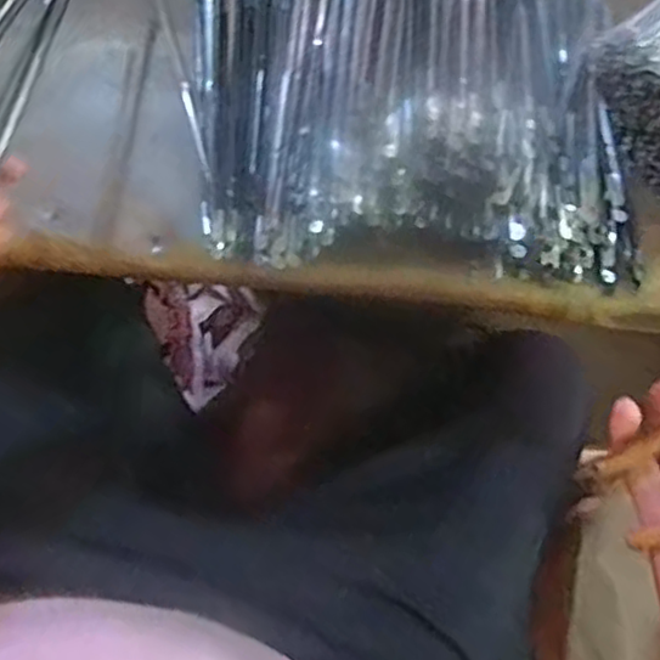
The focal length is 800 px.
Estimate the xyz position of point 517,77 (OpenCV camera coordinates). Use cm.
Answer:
(9.9, -13.4, 40.4)

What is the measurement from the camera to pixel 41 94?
18.75 inches

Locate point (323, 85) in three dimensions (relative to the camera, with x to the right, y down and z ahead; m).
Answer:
(-0.003, -0.140, 0.436)

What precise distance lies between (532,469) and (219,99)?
1.155ft

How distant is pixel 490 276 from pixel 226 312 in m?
0.556

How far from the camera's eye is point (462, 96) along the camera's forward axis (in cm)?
39.4

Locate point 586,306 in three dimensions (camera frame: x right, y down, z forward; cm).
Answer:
(14.8, -1.7, 46.3)

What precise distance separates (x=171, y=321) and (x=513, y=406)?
1.439 feet

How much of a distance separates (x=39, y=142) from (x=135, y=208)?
77 millimetres

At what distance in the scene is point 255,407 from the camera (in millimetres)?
1014

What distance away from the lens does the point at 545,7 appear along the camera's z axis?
0.425 metres

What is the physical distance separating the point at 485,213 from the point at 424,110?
0.205 ft

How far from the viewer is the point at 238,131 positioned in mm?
454

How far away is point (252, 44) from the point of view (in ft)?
1.521

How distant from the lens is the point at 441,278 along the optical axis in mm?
453

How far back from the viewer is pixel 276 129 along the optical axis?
0.441m

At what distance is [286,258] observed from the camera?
1.418 ft

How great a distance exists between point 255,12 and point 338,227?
154mm
